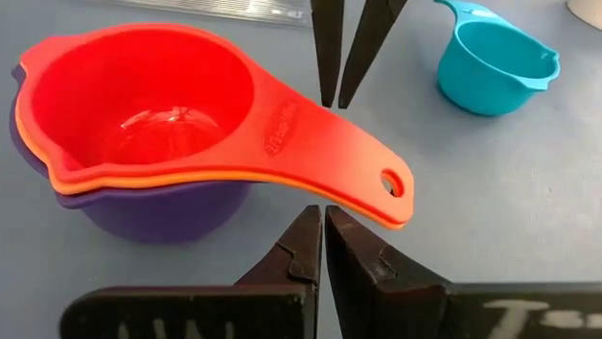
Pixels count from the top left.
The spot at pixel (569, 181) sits 0.200 meters from the camera.
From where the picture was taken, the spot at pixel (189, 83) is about 0.141 meters away.
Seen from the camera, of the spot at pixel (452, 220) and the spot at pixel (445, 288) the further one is the spot at pixel (452, 220).
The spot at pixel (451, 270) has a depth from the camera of 0.148 meters.
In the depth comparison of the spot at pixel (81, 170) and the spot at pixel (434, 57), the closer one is the spot at pixel (81, 170).
